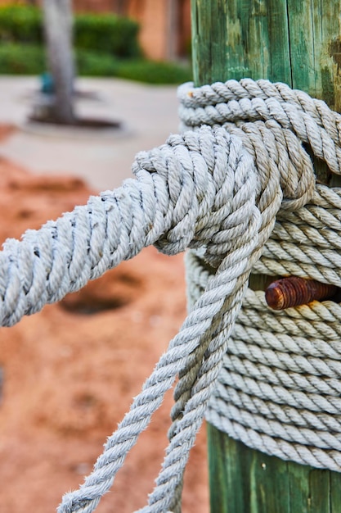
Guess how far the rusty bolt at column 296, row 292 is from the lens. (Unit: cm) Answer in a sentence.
Along the camera's viewing axis, the rusty bolt at column 296, row 292 is 93.0 centimeters out.
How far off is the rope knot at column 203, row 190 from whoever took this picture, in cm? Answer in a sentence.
Measured from the camera, the rope knot at column 203, row 190 is 84.8 centimeters away.
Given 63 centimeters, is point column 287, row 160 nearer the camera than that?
nope
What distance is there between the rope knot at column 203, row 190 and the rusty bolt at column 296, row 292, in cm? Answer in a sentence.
As the crow flies, the rope knot at column 203, row 190 to the rusty bolt at column 296, row 292 is 15.9 centimeters.
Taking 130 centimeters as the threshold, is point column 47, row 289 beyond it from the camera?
nope
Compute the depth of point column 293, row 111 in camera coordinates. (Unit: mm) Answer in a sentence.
From the lens, point column 293, row 111 is about 909 millimeters away.
